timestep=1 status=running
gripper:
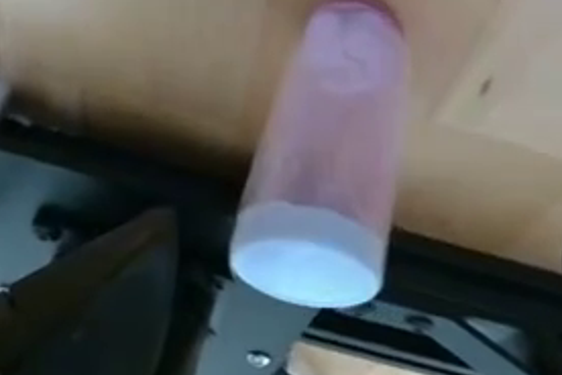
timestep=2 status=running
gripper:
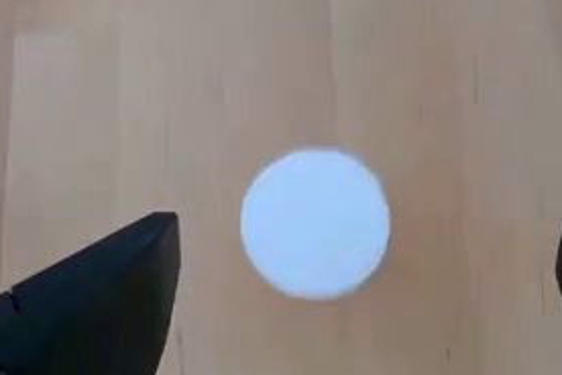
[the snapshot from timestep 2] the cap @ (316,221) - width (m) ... 0.044
